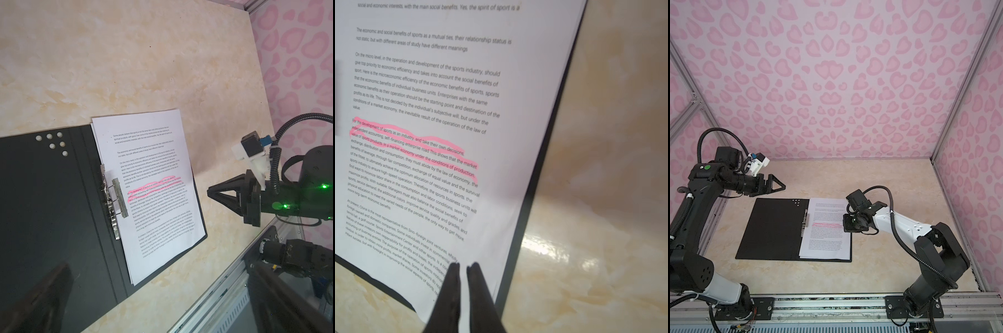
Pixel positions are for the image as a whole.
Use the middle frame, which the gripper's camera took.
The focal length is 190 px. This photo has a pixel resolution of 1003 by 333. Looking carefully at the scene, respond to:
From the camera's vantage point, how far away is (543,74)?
0.13 metres

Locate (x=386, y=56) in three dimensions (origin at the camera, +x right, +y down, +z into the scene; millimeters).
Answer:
(-100, -90, 144)

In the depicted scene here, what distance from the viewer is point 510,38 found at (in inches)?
5.04

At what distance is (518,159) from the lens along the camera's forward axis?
0.455 ft

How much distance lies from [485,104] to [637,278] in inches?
5.73

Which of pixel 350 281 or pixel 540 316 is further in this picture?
pixel 350 281

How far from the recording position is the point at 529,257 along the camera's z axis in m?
0.15

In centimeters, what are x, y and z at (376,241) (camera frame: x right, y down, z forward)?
(-13.5, 7.7, 17.9)

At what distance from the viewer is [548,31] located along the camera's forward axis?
12.4cm

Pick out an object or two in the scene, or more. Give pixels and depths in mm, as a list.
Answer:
- files (428,129): 148 mm

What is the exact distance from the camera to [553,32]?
0.407ft

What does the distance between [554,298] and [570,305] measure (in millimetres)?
11

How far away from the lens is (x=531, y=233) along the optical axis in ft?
0.49

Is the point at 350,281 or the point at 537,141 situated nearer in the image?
the point at 537,141

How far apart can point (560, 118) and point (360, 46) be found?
0.592ft

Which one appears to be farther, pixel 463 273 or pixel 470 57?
pixel 463 273

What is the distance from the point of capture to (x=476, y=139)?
0.463ft

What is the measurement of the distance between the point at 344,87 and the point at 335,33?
4.7cm
